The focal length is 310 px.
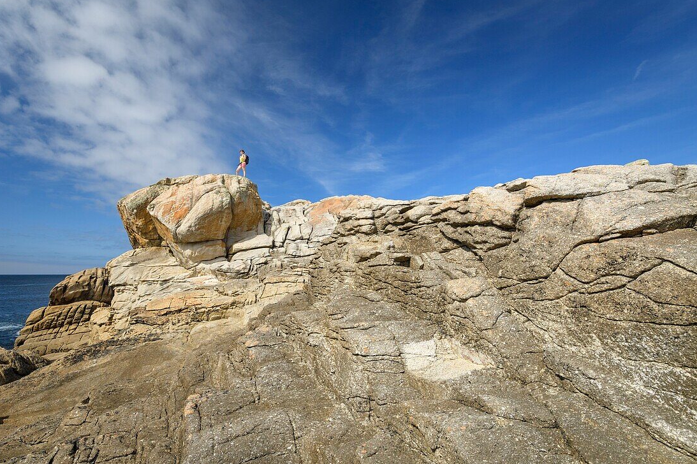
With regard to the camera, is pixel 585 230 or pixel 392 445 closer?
pixel 392 445

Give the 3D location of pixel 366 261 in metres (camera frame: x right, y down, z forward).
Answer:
(0.94, 1.55, 16.30)

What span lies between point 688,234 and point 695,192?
184 centimetres

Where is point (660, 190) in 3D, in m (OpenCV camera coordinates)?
(10.27, -1.37, 10.15)

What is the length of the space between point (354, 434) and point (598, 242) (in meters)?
9.63

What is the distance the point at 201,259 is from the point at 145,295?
4.45 m

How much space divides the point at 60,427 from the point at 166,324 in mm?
9906

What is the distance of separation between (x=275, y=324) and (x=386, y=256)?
258 inches

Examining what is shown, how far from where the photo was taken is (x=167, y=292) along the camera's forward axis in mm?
21757

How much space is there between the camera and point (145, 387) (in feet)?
42.9

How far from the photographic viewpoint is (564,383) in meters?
8.87

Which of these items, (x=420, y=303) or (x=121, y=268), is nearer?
(x=420, y=303)

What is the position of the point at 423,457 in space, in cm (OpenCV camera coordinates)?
(196, 590, 802)

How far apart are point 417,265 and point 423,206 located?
346cm

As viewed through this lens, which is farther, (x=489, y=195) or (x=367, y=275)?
(x=367, y=275)

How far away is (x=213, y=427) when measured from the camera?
9.43 m

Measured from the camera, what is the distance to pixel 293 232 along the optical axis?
984 inches

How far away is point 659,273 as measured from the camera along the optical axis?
8.44m

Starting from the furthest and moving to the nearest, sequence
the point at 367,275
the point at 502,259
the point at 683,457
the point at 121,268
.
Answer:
the point at 121,268 → the point at 367,275 → the point at 502,259 → the point at 683,457

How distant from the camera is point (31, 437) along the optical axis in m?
10.0

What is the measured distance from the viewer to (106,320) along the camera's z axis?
22.6 metres

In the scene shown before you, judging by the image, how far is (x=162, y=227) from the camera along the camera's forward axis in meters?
23.5

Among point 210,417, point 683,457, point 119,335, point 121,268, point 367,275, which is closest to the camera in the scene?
point 683,457
